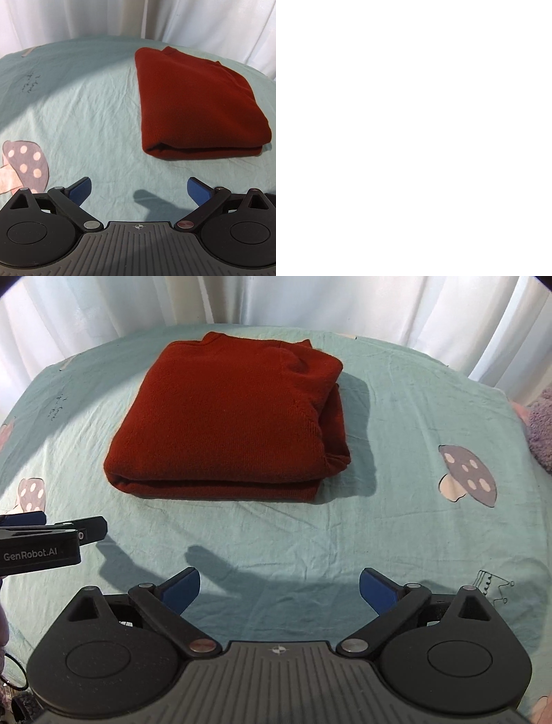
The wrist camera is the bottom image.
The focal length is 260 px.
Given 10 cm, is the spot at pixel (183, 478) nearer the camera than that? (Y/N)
N

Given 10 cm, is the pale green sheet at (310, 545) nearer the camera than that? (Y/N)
N

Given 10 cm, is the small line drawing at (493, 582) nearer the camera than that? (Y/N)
N

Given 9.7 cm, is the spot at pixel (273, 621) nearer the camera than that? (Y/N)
N

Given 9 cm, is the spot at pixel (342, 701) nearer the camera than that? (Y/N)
Y

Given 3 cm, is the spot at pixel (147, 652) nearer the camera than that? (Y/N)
N

